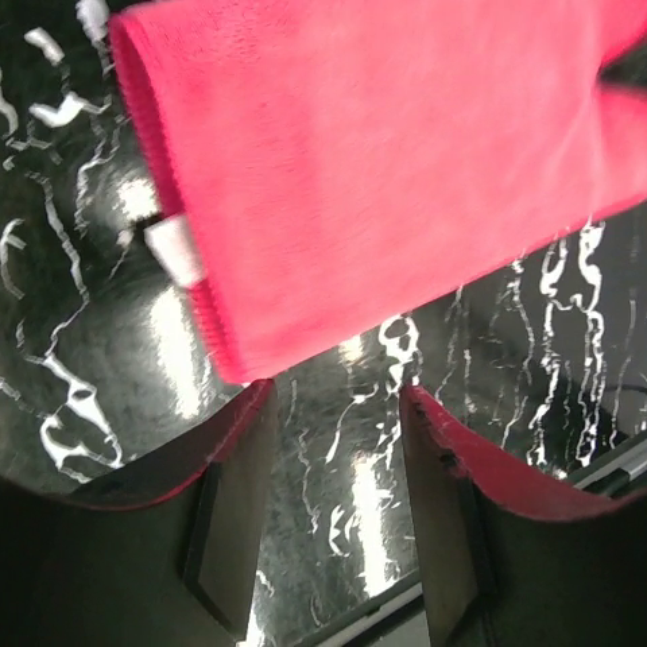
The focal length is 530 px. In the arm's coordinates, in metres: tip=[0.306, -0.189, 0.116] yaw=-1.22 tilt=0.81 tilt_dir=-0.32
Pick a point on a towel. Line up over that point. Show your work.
Towel: at (359, 155)
Going straight down, the gripper lands at: (229, 329)
Offset right in the picture ≈ 0.061 m
Offset up in the picture ≈ 0.071 m
Picture right, in the arm's axes = (cos(yaw), sin(yaw)) = (cos(-1.22), sin(-1.22)) = (0.344, -0.939)
Picture up, in the arm's axes = (-sin(yaw), cos(yaw)) = (0.939, 0.344)
Move = offset right · picture right + offset up · picture up = 0.061 · (0.344, -0.939) + 0.071 · (0.939, 0.344) = (0.088, -0.033) m
Target = tip + move = (0.306, -0.189) + (0.088, -0.033) = (0.394, -0.222) m
Length of the move = √(0.088² + (-0.033)²) = 0.094 m
Lined up already (within 0.02 m)? 0.094 ≥ 0.02, so no
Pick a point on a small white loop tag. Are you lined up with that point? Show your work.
Small white loop tag: at (170, 239)
Going straight down, the gripper lands at: (229, 329)
Offset right in the picture ≈ -0.019 m
Offset up in the picture ≈ 0.037 m
Picture right, in the arm's axes = (cos(yaw), sin(yaw)) = (cos(-1.22), sin(-1.22)) = (0.344, -0.939)
Picture up, in the arm's axes = (-sin(yaw), cos(yaw)) = (0.939, 0.344)
Move = offset right · picture right + offset up · picture up = -0.019 · (0.344, -0.939) + 0.037 · (0.939, 0.344) = (0.028, 0.031) m
Target = tip + move = (0.306, -0.189) + (0.028, 0.031) = (0.334, -0.158) m
Length of the move = √(0.028² + 0.031²) = 0.042 m
Lined up (within 0.02 m)? 0.042 ≥ 0.02, so no
